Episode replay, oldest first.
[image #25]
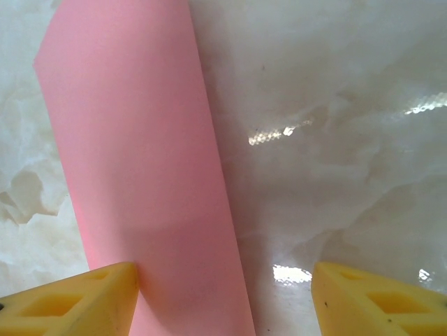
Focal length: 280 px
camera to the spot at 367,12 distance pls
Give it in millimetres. 77mm
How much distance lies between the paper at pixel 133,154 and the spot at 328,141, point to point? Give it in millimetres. 67mm
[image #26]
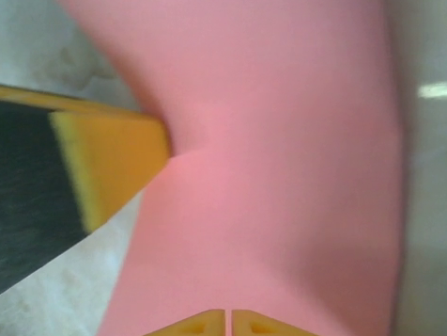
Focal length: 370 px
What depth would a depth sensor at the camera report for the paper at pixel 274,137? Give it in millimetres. 100mm
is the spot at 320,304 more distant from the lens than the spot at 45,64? No
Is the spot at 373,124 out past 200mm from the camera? No
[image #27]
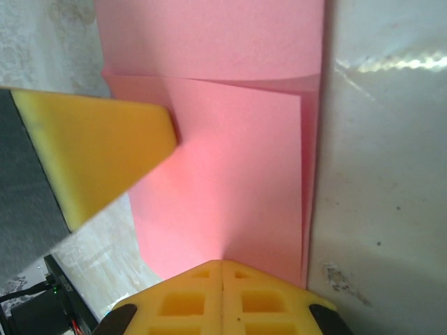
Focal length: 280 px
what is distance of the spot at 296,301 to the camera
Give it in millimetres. 64mm
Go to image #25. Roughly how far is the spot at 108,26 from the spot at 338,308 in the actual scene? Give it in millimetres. 114mm
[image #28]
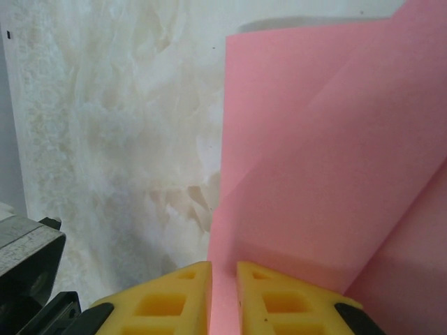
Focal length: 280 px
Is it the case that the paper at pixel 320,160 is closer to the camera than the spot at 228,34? Yes
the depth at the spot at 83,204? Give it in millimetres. 237mm
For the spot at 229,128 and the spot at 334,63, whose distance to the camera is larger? The spot at 229,128
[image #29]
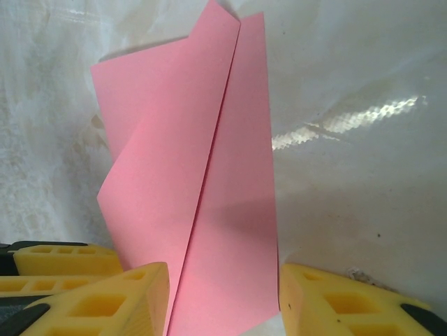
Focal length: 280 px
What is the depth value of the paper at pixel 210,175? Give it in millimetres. 102mm
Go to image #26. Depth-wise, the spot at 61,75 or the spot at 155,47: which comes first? The spot at 155,47
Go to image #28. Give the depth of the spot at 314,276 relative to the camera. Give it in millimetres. 70mm
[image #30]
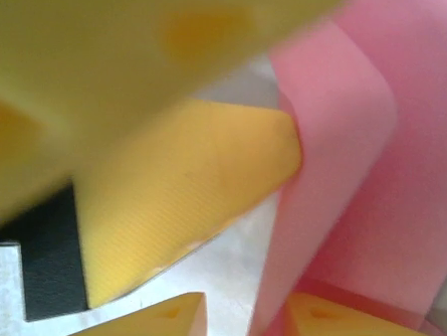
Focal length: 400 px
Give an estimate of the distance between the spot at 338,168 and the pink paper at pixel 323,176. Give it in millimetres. 4mm
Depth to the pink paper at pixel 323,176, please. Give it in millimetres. 94mm
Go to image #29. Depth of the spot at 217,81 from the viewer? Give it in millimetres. 89mm
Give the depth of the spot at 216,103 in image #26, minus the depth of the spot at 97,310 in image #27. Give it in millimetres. -175mm
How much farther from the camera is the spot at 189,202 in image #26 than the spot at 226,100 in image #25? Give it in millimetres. 34mm
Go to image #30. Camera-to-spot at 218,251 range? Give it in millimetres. 125mm
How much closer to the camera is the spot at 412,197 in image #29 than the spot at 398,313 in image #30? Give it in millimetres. 23mm
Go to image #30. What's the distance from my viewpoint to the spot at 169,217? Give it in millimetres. 90mm
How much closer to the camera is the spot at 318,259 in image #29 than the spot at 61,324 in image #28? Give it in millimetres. 64mm
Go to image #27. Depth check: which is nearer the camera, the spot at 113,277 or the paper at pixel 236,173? The paper at pixel 236,173
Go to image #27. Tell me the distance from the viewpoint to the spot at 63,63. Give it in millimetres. 145mm
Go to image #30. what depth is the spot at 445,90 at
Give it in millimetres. 75mm
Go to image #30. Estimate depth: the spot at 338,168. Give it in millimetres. 92mm
